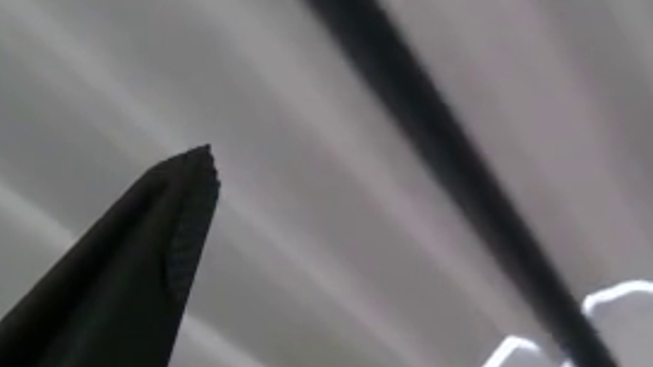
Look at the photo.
Q: Pick the farther one: point 394,231 or point 519,44.
A: Point 394,231
Q: Is the separation between point 313,123 and the camera under 120 centimeters?
A: Yes
Q: What distance is point 284,101 from the camera at? (in cm) A rough figure will do.
A: Approx. 95 centimeters
Q: Please give distance of point 514,365 from point 519,44. (in cm) A rough figure will do.
A: Approx. 61 centimeters
